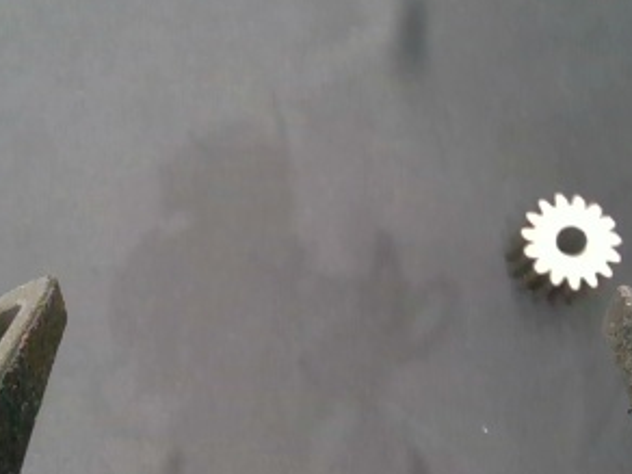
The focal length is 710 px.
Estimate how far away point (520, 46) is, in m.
0.352
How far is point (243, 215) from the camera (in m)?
0.331
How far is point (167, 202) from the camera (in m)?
0.333
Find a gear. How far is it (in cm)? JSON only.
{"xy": [563, 258], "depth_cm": 30.1}
